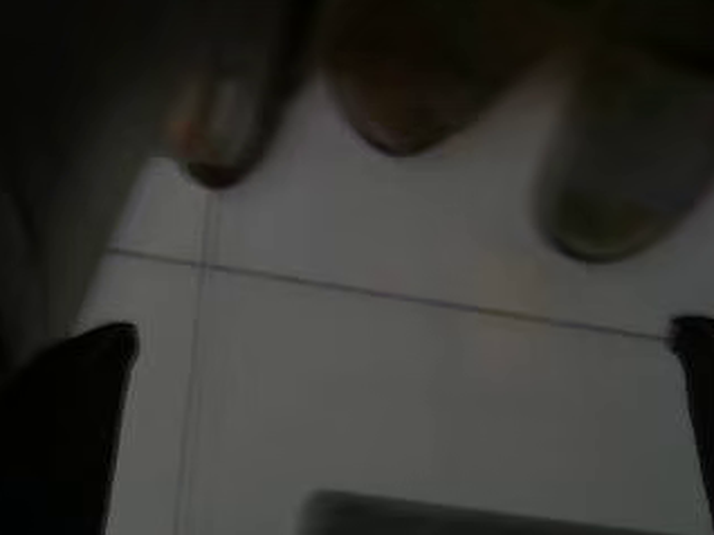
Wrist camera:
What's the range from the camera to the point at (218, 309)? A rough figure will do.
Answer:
Roughly 0.61 m
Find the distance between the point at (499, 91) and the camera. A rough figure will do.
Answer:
Roughly 0.51 m
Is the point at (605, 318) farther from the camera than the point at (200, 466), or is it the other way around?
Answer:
The point at (200, 466)
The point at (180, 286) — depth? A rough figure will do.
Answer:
Roughly 0.61 m
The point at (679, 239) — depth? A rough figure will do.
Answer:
Roughly 0.54 m
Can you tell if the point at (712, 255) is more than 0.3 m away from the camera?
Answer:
Yes
